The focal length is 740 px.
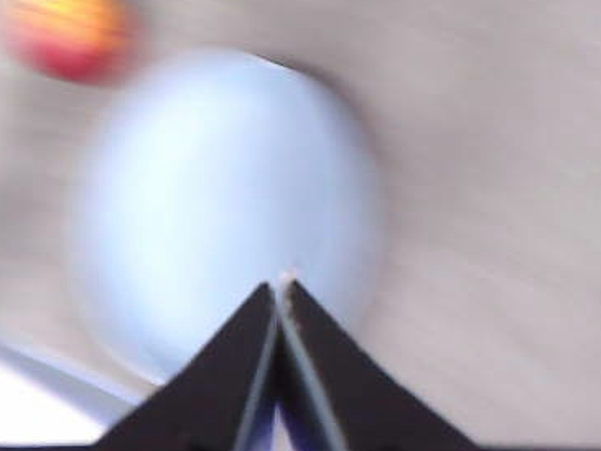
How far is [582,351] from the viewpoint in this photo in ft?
1.15

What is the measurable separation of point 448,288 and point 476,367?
4.0 centimetres

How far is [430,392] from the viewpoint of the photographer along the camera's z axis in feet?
1.26

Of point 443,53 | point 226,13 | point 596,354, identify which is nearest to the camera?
point 596,354

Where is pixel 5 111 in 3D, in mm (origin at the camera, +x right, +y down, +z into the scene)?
(-244, -95, 606)

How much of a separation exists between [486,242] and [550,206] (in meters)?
0.04

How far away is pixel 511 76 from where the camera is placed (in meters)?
0.39

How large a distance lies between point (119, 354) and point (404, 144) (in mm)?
237

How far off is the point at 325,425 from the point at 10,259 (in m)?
0.53

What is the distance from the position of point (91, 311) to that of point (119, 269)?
0.123 feet

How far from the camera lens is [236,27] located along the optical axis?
0.49m

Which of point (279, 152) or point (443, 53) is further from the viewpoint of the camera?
point (279, 152)

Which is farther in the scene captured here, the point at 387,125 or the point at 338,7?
the point at 338,7

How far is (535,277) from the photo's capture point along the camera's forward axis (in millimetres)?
365

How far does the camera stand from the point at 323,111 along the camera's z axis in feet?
1.46

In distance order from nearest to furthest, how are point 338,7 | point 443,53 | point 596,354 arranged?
point 596,354 < point 443,53 < point 338,7

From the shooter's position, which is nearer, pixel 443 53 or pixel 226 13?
pixel 443 53

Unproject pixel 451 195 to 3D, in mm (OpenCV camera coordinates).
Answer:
(80, -16, 394)

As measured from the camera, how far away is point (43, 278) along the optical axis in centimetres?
54.8

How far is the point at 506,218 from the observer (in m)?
0.38

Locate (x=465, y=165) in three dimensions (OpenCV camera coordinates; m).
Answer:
(0.087, -0.032, 0.392)

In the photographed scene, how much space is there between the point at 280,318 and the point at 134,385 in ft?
1.30

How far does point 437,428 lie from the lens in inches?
3.41
